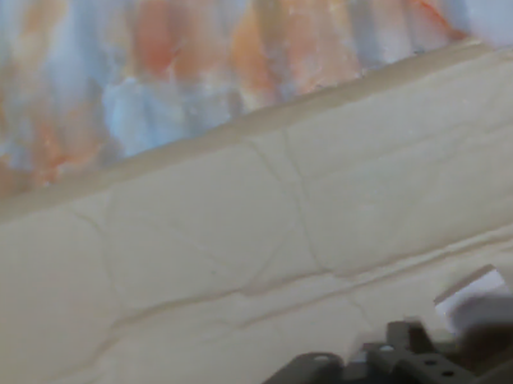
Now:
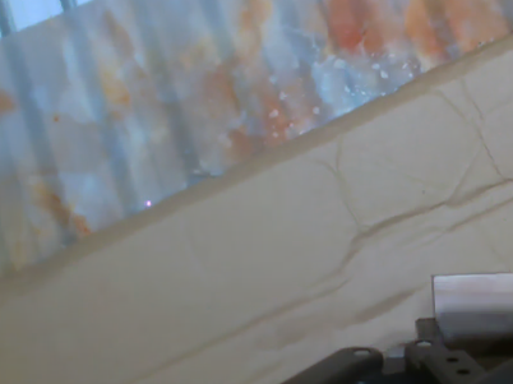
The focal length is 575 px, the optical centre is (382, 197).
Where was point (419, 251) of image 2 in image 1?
[198, 350]
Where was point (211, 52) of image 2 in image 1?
out of view
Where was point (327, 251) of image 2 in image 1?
[80, 334]
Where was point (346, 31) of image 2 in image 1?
[155, 48]
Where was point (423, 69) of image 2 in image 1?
[245, 109]
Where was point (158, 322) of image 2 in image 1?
out of view
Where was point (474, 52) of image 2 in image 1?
[309, 97]
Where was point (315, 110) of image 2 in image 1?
[100, 146]
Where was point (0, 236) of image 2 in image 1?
out of view
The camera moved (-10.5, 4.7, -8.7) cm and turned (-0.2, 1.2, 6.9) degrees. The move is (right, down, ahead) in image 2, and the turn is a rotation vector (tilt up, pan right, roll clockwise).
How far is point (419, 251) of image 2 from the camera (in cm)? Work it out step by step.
In image 1: (198, 350)
Lens distortion: small
With the camera's turn undone = (198, 350) rotated by (0.2, -1.2, -6.9) degrees = (205, 371)
Disparity in x = 205 - 419 = -214 px
Pixels from centre = 205 - 382 = -177 px
Depth = (focal length * move right - pixels from centre * move ahead) / disparity = (575 * (-10.5) - (-177) * (-8.7)) / (-214) = (-6037.5 - 1539.9) / (-214) = -7577.4 / (-214) = 35.4 cm
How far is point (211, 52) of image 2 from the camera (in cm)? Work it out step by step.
In image 1: out of view, so can't triangulate
Estimated depth: about 37.8 cm
